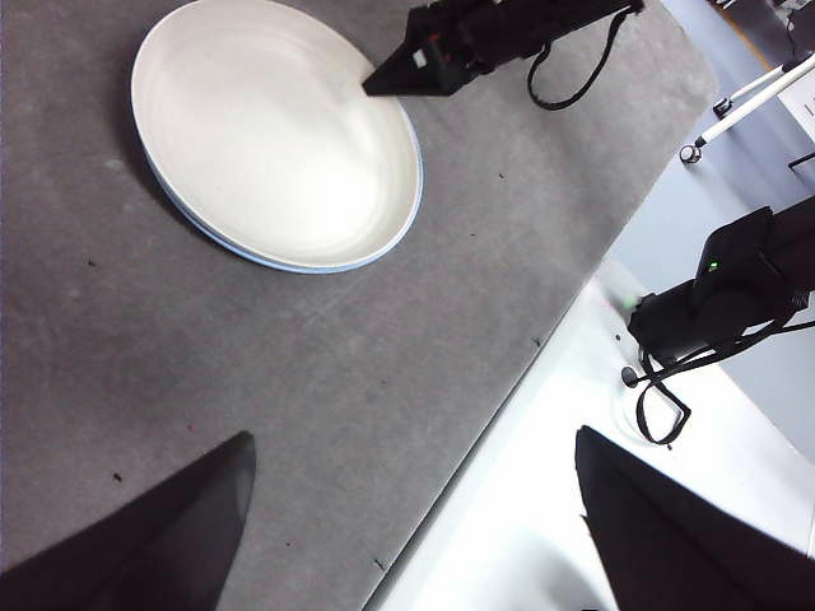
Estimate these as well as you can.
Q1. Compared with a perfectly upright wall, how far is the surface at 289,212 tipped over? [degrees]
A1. 87

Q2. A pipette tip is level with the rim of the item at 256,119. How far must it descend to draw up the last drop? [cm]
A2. 2.0

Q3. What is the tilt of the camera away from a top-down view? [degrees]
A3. 36

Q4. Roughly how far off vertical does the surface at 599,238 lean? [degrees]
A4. 90

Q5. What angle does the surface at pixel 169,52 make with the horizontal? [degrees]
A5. 43

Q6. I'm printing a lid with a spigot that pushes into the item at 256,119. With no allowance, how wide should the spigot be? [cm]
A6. 20.4

